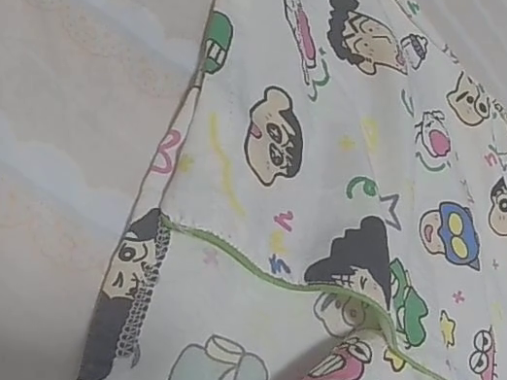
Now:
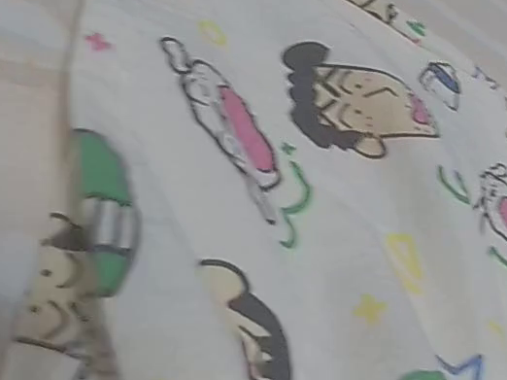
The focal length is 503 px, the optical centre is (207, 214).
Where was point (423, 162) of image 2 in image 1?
[395, 85]
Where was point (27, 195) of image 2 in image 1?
[198, 25]
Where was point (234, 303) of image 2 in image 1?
[282, 112]
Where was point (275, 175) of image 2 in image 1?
[313, 62]
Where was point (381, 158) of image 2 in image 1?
[371, 75]
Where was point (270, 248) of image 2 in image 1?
[304, 95]
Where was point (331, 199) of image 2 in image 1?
[338, 86]
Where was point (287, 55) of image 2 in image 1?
out of view
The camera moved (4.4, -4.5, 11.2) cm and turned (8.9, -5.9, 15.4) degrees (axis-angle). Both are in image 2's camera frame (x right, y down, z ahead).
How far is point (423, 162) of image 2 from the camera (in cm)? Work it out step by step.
Same point in image 1: (395, 85)
Lens distortion: too large to triangulate
Estimated depth ≈ 17.4 cm
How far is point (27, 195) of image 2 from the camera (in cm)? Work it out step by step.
Same point in image 1: (198, 25)
Lens distortion: too large to triangulate
Estimated depth ≈ 11.6 cm
